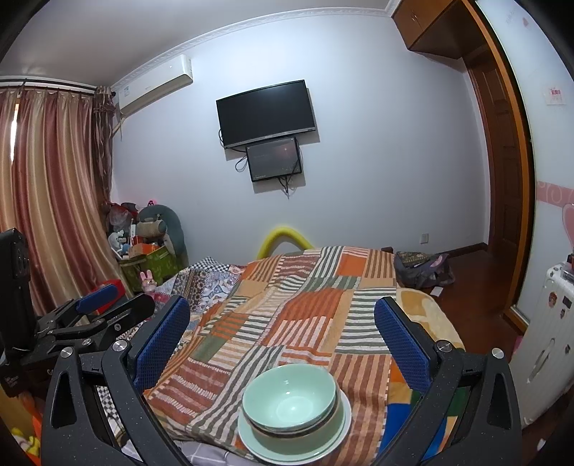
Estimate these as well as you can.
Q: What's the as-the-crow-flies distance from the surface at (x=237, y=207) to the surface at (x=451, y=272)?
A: 1833 mm.
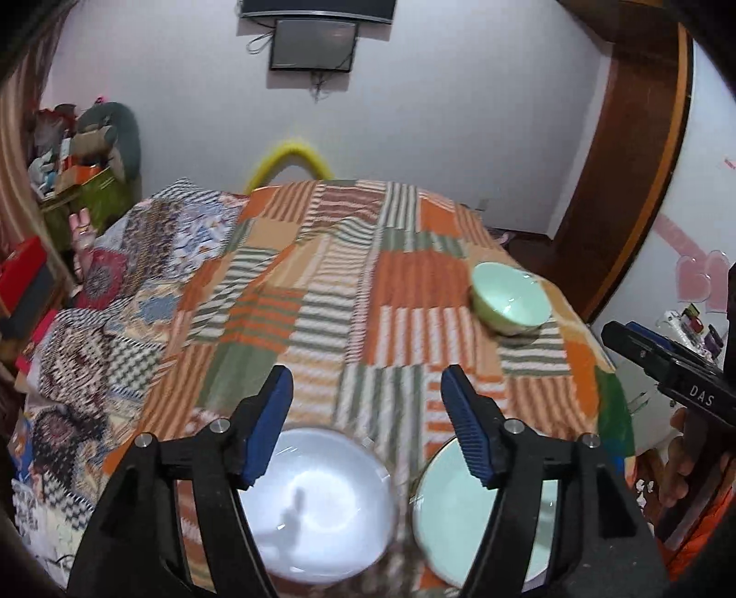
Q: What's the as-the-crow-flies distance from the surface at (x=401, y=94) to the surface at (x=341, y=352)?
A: 1430 mm.
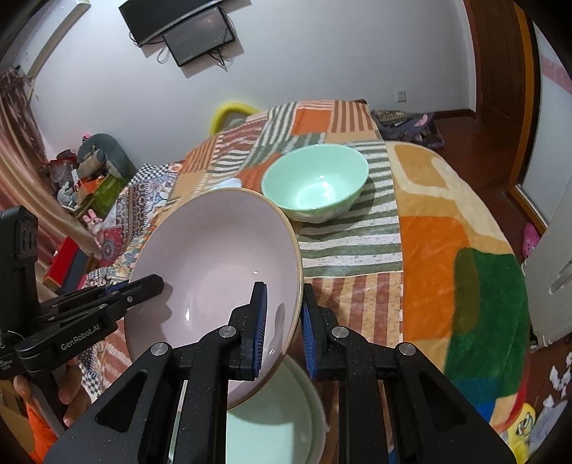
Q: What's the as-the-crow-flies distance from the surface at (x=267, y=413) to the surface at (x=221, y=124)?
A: 1566 mm.
